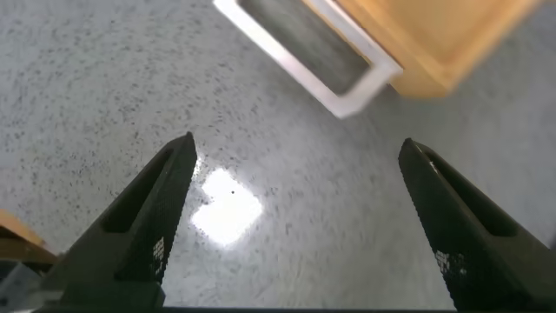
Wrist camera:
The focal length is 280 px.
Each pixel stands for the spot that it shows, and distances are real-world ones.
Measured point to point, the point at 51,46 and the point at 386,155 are 33.4 cm apart.
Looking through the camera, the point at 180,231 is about 29.3 cm away.
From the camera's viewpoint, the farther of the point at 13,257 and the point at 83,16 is the point at 13,257.
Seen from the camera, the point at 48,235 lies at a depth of 29.7 cm.
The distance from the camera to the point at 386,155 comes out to 27.4 cm.
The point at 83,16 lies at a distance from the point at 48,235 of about 22.5 cm.
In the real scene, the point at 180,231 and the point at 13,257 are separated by 24.5 cm, point to point.
